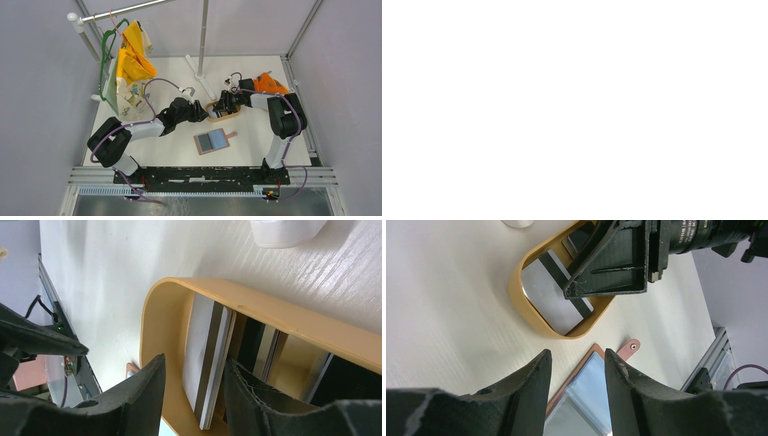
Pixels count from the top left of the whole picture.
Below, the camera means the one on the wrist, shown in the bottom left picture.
From the camera, the white card at [205, 359] is more distant than the spot at [1, 434] by 11.7 centimetres.
Between the spot at [314, 226] and the white card at [205, 359], the distance is 9.0 centimetres.
Comparing how far the spot at [314, 226] and the spot at [277, 334] are from the camera, the nearer is the spot at [314, 226].
